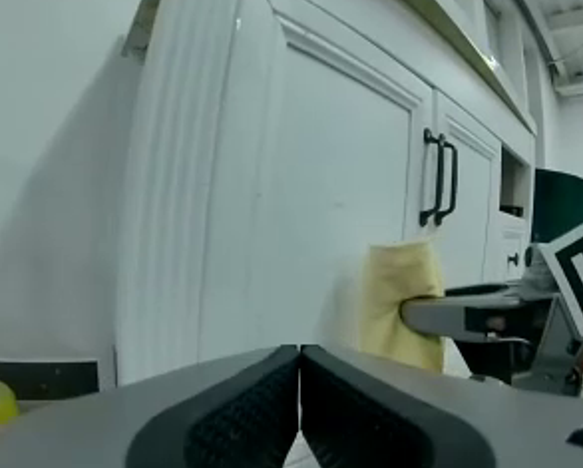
checking depth order, pixel (520,148) or pixel (426,182) nearer the camera? Tell me briefly.
=> Going with pixel (426,182).
3.2 cm: is pixel (494,397) farther than that from the camera? Reply YES or NO.
=> YES
What distance separates pixel (219,110) from the camera? Tell me briefly.
=> Maybe 19.2 cm.
Would pixel (313,299) be farther from the viewpoint than pixel (474,72)? Reply YES or NO.
=> NO
Please tell me the depth of pixel (30,52) as seen from the camera. Tell me briefly.
=> The camera is 43.0 cm from pixel (30,52).
Between pixel (219,110) and pixel (313,299), what's the distance? Tell me briefly.
=> 17.7 cm or so.
